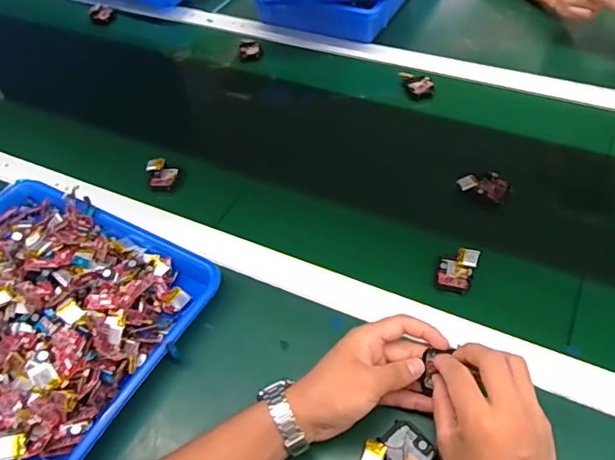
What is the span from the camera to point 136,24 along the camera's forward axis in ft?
3.248

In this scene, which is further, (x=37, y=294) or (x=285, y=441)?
(x=37, y=294)

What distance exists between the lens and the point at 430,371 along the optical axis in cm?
42.0

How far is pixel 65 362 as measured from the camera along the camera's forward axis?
46.6 centimetres

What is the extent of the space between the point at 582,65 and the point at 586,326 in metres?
0.500

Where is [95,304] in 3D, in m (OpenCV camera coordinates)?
(-0.201, 0.071, 0.498)

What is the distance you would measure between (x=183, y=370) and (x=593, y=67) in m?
0.757

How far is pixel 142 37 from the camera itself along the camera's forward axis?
1033 mm

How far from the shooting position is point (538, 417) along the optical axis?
344 millimetres

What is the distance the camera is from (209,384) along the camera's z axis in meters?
0.495

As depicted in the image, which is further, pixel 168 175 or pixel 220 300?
pixel 168 175

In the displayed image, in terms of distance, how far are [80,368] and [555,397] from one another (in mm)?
427

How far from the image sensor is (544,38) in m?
0.799

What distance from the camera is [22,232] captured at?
1.941 feet

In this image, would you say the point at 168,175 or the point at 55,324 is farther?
the point at 168,175

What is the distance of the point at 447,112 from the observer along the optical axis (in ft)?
2.363

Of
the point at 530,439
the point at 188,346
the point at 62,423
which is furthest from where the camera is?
the point at 188,346

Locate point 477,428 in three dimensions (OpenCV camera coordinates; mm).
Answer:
(117, 136, 336)

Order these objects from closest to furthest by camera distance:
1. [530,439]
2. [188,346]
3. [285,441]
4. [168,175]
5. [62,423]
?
[530,439], [285,441], [62,423], [188,346], [168,175]

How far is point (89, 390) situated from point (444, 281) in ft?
1.159

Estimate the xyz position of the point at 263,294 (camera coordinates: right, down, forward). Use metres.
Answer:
(-0.045, 0.069, 0.535)

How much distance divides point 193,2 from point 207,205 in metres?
0.506

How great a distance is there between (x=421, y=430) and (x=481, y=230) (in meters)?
0.692
